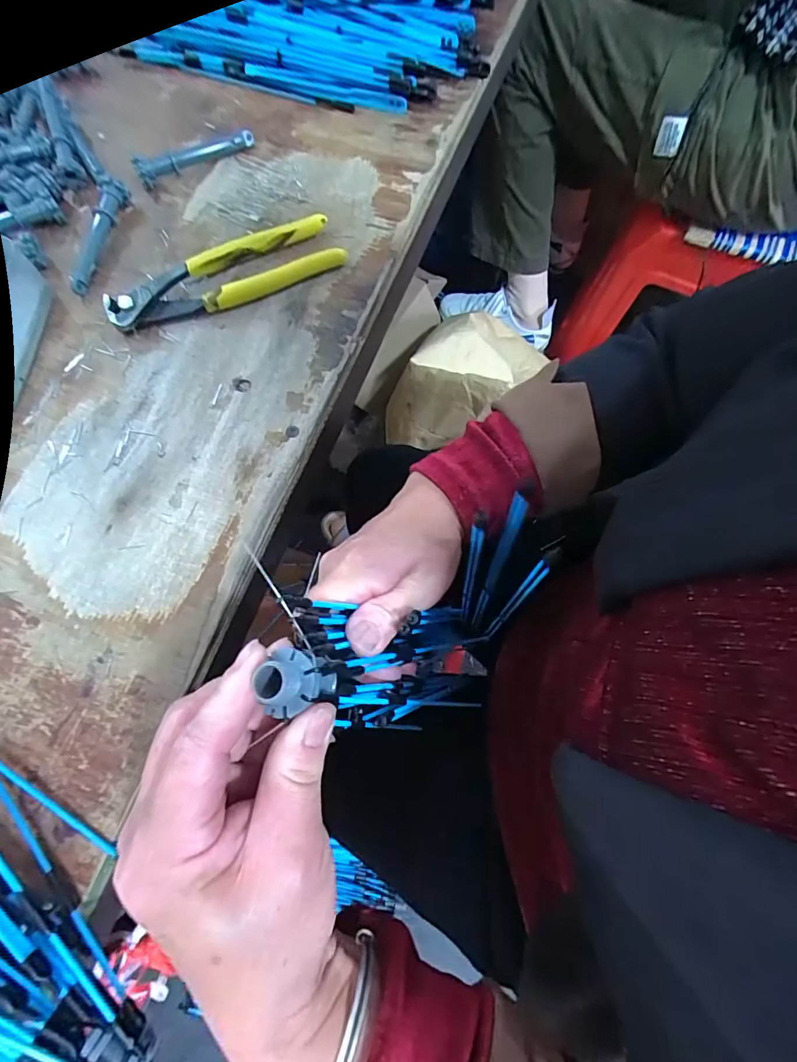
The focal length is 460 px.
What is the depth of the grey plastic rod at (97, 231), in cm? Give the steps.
Edges: (120, 184), (72, 288)
True size ≈ 8.2 cm
Size in pixels = √((120 − 72)² + (288 − 184)²) = 115 px
Depth = focal length × true size ÷ size in pixels = 460 × 8.2 ÷ 115 = 32.8 cm
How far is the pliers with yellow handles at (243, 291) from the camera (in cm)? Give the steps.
Edges: (104, 309), (327, 226)
True size ≈ 17.0 cm
Size in pixels = √((327 − 104)² + (309 − 226)²) = 238 px
Depth = focal length × true size ÷ size in pixels = 460 × 17.0 ÷ 238 = 32.9 cm
